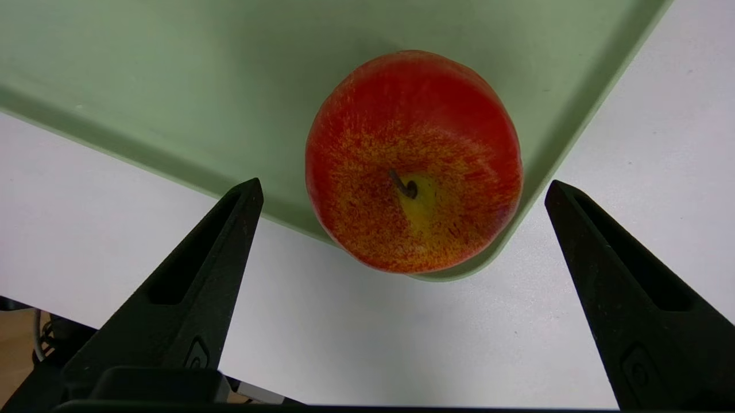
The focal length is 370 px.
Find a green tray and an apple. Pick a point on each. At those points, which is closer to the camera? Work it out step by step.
Green tray: at (185, 84), depth ≈ 17.5 cm
Apple: at (414, 168), depth ≈ 11.5 cm
Depths: 11.5 < 17.5
Closer: apple
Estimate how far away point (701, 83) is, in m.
0.162
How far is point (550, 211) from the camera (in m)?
0.117
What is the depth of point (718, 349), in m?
0.064
